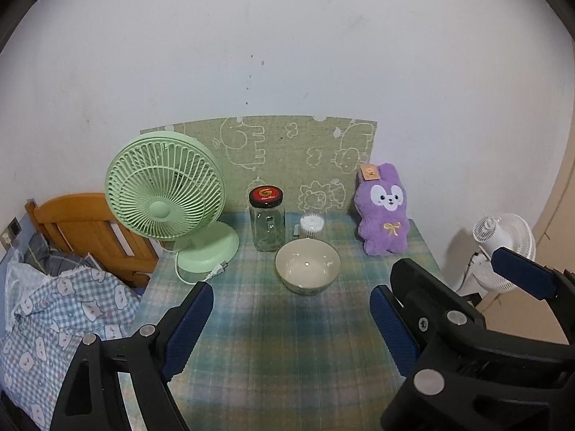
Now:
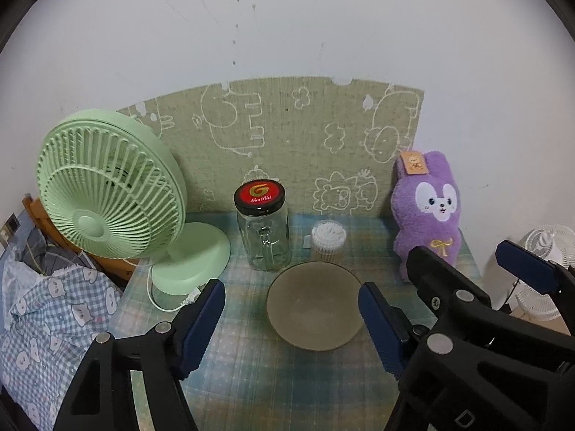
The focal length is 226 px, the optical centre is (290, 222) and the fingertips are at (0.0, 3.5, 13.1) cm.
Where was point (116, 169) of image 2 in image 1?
[186, 169]
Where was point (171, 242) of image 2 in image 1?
[211, 222]
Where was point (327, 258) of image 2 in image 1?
[312, 237]
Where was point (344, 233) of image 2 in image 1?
[322, 222]
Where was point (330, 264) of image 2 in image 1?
[316, 240]
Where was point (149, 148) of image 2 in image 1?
[207, 155]
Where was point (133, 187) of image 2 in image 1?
[197, 179]
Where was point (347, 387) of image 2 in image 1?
[334, 323]
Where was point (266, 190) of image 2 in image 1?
[270, 192]
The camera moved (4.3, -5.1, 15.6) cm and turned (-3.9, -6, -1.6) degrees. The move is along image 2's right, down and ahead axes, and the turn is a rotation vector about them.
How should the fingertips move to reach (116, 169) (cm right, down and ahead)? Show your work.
Same point in image 1: (186, 169)
Lens distortion: too large to triangulate
Estimated depth ≈ 15.1 cm
Right of the camera ≈ -15.2 cm
Down from the camera ≈ -4.6 cm
From the fingertips = (right, down, depth) - fingertips = (-15.2, -4.6, 15.1) - (0.0, 3.5, 13.1) = (-15.2, -8.1, 2.0) cm
Would closing now pinch that exact spot? no
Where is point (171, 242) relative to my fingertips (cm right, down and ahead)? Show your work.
Same point in image 1: (211, 222)
Lens distortion: too large to triangulate
Estimated depth ≈ 25.9 cm
Right of the camera ≈ -15.1 cm
Down from the camera ≈ 2.5 cm
From the fingertips = (right, down, depth) - fingertips = (-15.1, 2.5, 25.9) - (0.0, 3.5, 13.1) = (-15.1, -1.0, 12.8) cm
Would closing now pinch that exact spot? no
